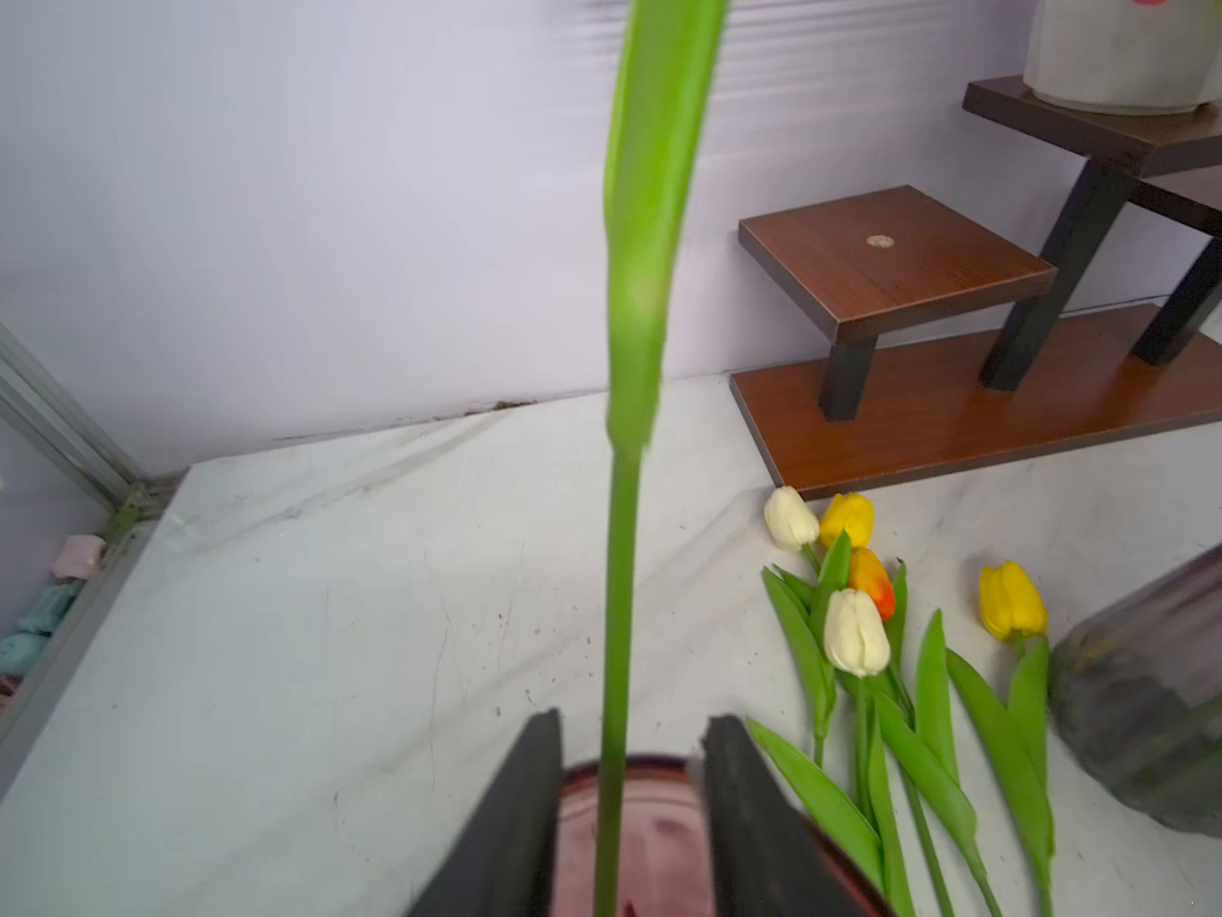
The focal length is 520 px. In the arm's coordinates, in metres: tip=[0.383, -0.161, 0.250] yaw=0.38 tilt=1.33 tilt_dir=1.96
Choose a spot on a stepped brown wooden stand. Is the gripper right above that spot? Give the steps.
Stepped brown wooden stand: pixel (893, 263)
Spot straight below the gripper: (640, 743)
Error right in the image ≈ 0.168 m
Error up in the image ≈ 0.296 m
Image right, in the arm's axes = (cos(yaw), sin(yaw)) = (cos(0.38), sin(0.38)) = (0.929, 0.371)
Image up, in the arm's axes = (-sin(yaw), cos(yaw)) = (-0.371, 0.929)
Move = error right * image right + error up * image up = 0.168 * (0.929, 0.371) + 0.296 * (-0.371, 0.929) = (0.046, 0.337) m
Target = tip + move = (0.383, -0.161) + (0.046, 0.337) = (0.429, 0.176) m
Distance to move = sqrt(0.046^2 + 0.337^2) = 0.340 m
Lined up (within 0.02 m)? 0.340 >= 0.02, so no
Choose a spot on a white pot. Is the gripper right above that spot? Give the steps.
White pot: pixel (1139, 56)
Spot straight below the gripper: (640, 743)
Error right in the image ≈ 0.274 m
Error up in the image ≈ 0.302 m
Image right, in the arm's axes = (cos(yaw), sin(yaw)) = (cos(0.38), sin(0.38)) = (0.929, 0.371)
Image up, in the arm's axes = (-sin(yaw), cos(yaw)) = (-0.371, 0.929)
Move = error right * image right + error up * image up = 0.274 * (0.929, 0.371) + 0.302 * (-0.371, 0.929) = (0.143, 0.382) m
Target = tip + move = (0.383, -0.161) + (0.143, 0.382) = (0.526, 0.221) m
Distance to move = sqrt(0.143^2 + 0.382^2) = 0.408 m
Lined up (within 0.02 m)? 0.408 >= 0.02, so no
